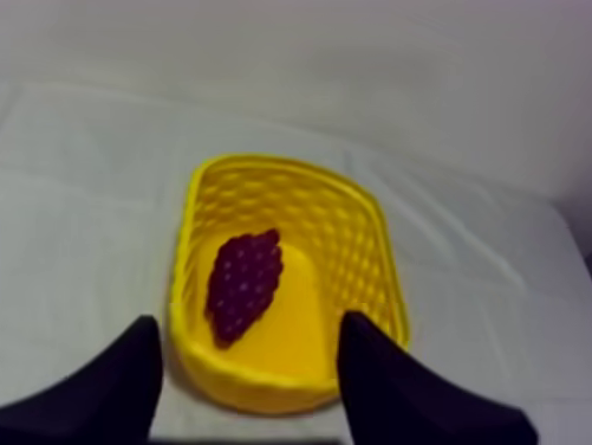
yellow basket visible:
Yes.
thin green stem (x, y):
Not found.
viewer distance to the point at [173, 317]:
11.4 in.
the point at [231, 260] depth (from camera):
16.2 in.
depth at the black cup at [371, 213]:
Not visible.
